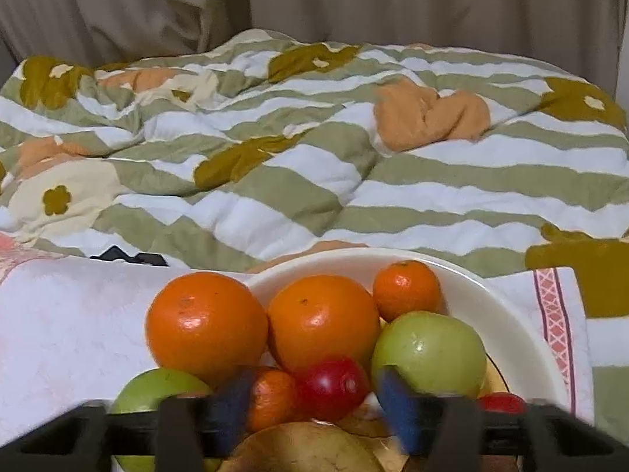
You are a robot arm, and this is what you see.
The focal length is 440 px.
Question: Dragging the cream bowl at 513,322 to the right in the image: toward the centre or away from the centre?
Answer: away from the centre

Question: When passing the tangerine at 406,287 over to the brown fruit at 302,462, does the object travel leftward in the photo?
Answer: yes

Question: To crop the brown fruit at 302,462 out of this picture while leaving the tangerine at 406,287 in, which edge, left or right, should the crop come from?
Answer: left

Question: If you crop this photo from the top edge downward, is the red fruit at 332,389 the last of the two to be cut away, compared with the tangerine at 406,287?
Answer: yes

Question: Suppose the wrist-camera picture is spun 180 degrees. Of the small orange at 276,401 or the tangerine at 406,287, which ends up closer to the image's top?
Answer: the small orange

